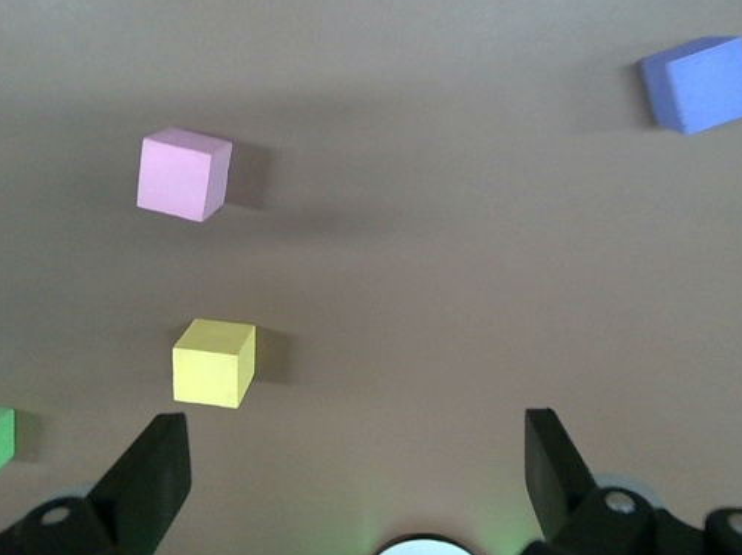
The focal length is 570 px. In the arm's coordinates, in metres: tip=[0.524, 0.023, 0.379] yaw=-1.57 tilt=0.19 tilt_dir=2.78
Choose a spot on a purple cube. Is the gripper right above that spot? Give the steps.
Purple cube: pixel (701, 84)
Where the gripper would land: (409, 153)
Offset right in the picture ≈ 0.229 m
Offset up in the picture ≈ 0.066 m
Picture right, in the arm's axes = (cos(yaw), sin(yaw)) = (cos(-1.57), sin(-1.57)) = (0.001, -1.000)
Picture up, in the arm's axes = (-sin(yaw), cos(yaw)) = (1.000, 0.001)
Move = offset right × picture right + offset up × picture up = 0.229 × (0.001, -1.000) + 0.066 × (1.000, 0.001) = (0.066, -0.229) m
Goal = tip + move = (0.524, 0.023) + (0.066, -0.229) = (0.590, -0.206) m
Distance to move = √(0.066² + (-0.229)²) = 0.238 m
Lined up (within 0.02 m)? 0.238 ≥ 0.02, so no
